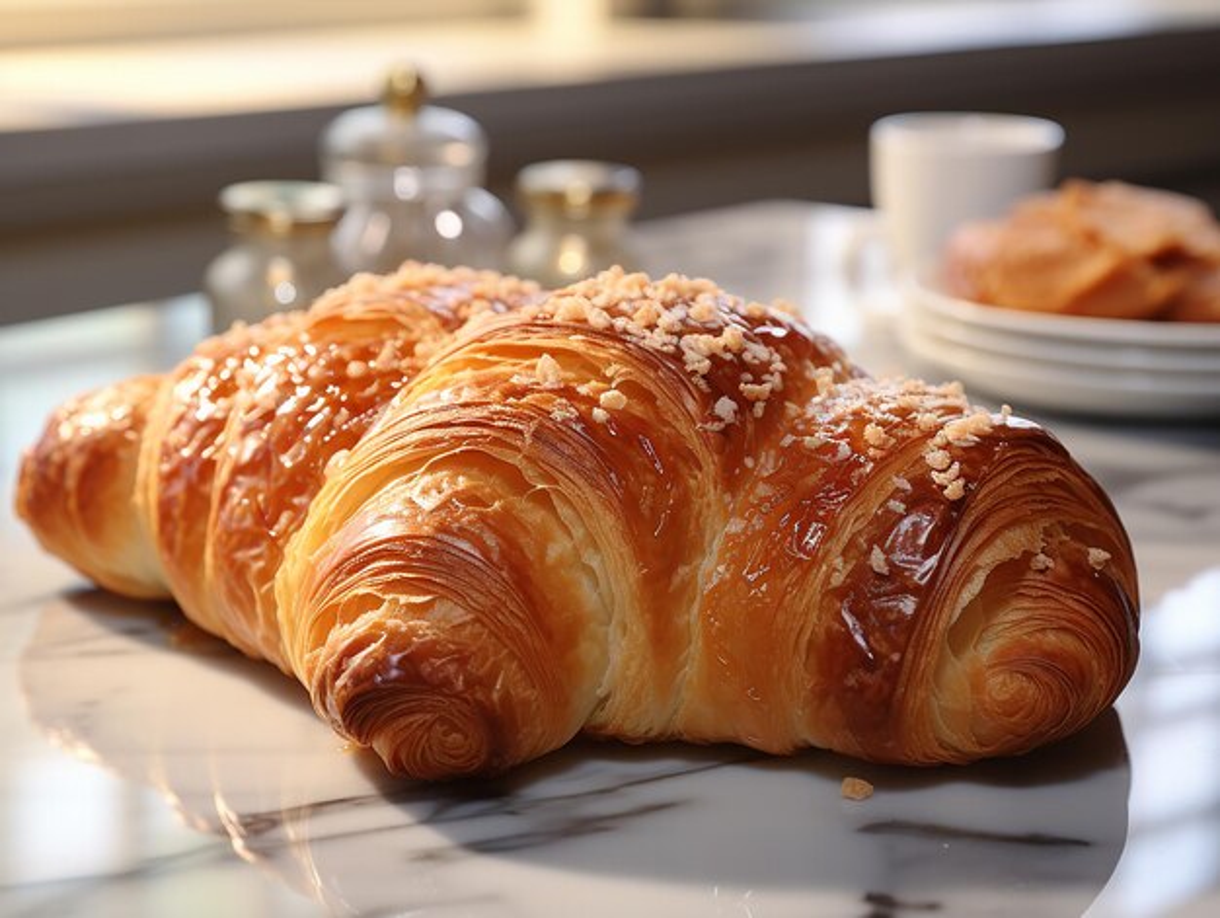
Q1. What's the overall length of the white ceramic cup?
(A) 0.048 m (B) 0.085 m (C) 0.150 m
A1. B

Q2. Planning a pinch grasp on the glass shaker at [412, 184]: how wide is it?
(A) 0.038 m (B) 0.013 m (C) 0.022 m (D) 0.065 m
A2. D

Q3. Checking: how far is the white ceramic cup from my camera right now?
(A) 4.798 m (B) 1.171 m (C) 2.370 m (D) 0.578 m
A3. B

